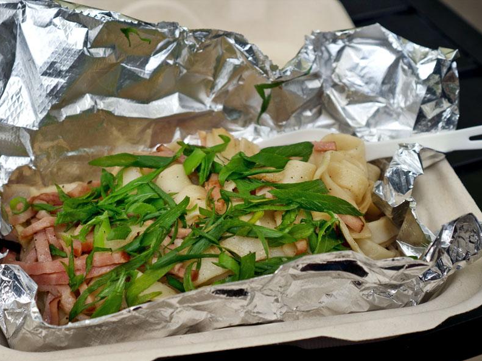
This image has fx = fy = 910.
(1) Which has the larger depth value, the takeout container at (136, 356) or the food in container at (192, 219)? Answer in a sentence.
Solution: Given the takeout container at (136, 356) and the food in container at (192, 219), the farther one from the lens is the food in container.
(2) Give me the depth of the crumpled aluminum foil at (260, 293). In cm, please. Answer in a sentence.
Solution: The z-distance from the camera to the crumpled aluminum foil at (260, 293) is 34.4 cm.
